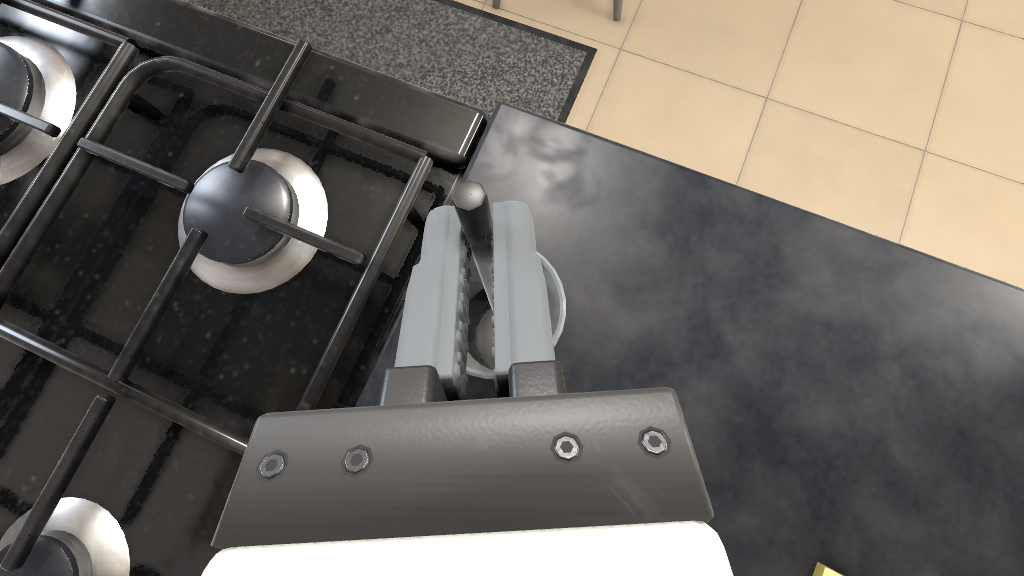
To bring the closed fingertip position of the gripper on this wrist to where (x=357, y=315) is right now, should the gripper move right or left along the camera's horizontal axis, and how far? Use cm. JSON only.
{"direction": "left", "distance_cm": 8.8}

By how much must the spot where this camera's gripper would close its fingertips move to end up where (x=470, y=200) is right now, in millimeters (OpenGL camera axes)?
(0, 2, 29)

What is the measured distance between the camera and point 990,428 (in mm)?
250

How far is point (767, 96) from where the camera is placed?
4.203 feet

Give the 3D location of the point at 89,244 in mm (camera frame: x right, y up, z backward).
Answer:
(-311, 32, -321)

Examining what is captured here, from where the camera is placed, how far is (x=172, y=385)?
299 mm

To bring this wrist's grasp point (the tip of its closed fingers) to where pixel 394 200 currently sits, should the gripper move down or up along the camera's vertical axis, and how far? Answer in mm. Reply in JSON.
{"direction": "up", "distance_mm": 45}

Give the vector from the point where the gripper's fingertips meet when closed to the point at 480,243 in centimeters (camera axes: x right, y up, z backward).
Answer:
(0.1, -0.6, 1.1)

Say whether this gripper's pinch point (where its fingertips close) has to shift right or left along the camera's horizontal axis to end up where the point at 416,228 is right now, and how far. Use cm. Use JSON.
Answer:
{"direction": "left", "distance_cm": 5.9}

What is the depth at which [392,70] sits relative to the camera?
4.394 ft

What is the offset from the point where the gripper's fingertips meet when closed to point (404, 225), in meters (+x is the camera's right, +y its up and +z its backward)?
(-0.068, 0.026, -0.185)

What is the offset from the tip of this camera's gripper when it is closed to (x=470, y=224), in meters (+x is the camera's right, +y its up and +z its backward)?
(-0.001, -0.003, 0.022)

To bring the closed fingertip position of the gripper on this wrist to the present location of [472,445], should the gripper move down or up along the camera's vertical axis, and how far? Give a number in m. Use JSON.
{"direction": "down", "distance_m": 0.042}

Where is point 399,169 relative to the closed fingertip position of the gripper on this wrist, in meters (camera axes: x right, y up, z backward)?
(-0.074, 0.069, -0.193)

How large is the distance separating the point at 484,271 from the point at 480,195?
0.04 m

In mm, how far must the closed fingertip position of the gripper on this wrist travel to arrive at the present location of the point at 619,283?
165

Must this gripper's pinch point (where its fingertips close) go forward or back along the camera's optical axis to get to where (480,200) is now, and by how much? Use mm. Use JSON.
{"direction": "back", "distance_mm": 29}

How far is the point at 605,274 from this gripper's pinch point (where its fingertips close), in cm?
16.2
